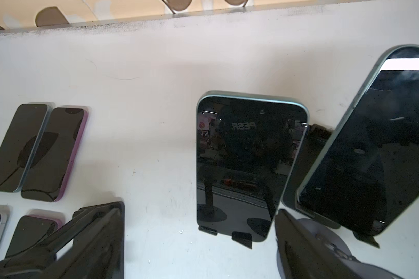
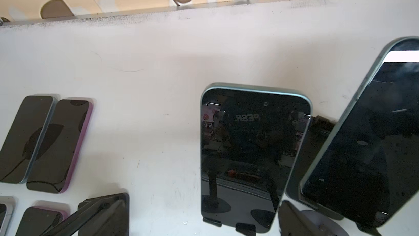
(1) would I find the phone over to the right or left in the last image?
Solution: left
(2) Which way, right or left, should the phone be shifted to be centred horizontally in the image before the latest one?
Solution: right
